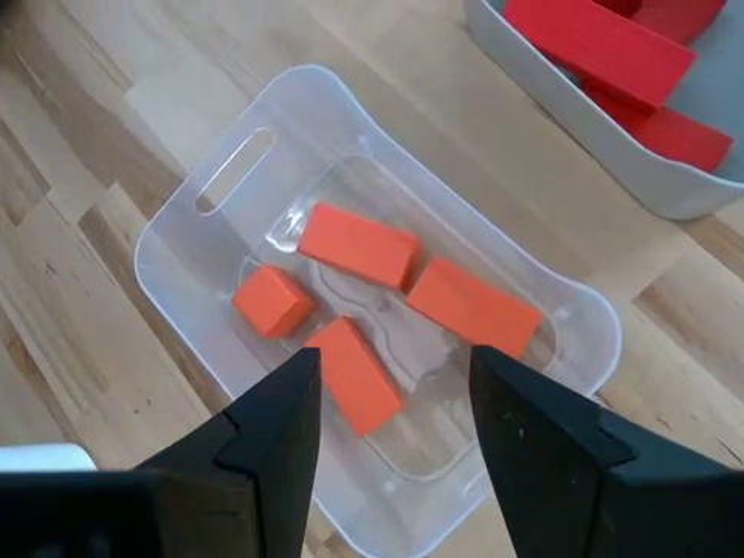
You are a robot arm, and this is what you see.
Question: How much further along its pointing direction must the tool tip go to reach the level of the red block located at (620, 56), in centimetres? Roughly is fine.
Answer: roughly 17 cm

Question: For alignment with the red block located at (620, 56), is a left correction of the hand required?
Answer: no

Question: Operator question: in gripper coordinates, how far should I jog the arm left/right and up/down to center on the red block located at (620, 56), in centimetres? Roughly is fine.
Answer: 12 cm to the right; 7 cm up

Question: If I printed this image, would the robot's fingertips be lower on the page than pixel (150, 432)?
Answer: no

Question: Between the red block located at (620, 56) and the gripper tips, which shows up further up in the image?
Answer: the red block located at (620, 56)

